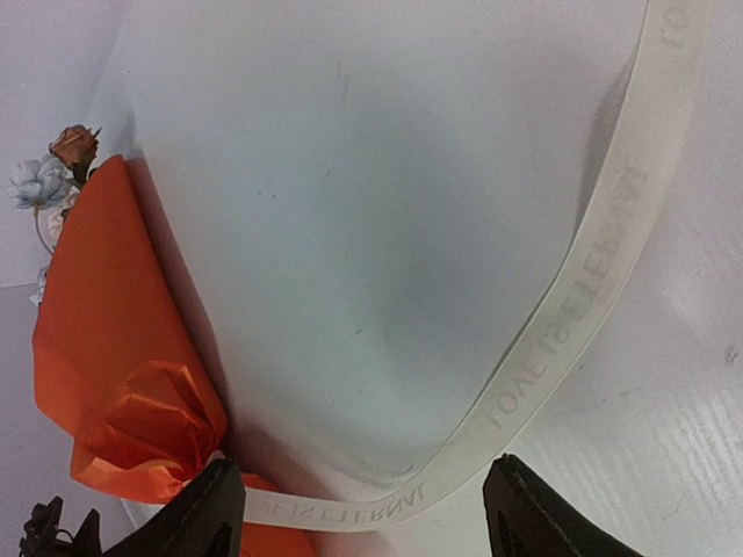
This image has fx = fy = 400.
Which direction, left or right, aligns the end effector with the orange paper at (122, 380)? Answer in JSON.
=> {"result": "left"}
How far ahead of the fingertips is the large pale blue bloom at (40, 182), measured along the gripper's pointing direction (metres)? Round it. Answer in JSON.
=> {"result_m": 0.22}
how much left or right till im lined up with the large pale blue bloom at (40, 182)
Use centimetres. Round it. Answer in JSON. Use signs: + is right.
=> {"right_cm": -29}
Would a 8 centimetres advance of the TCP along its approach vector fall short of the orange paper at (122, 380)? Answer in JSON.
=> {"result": true}
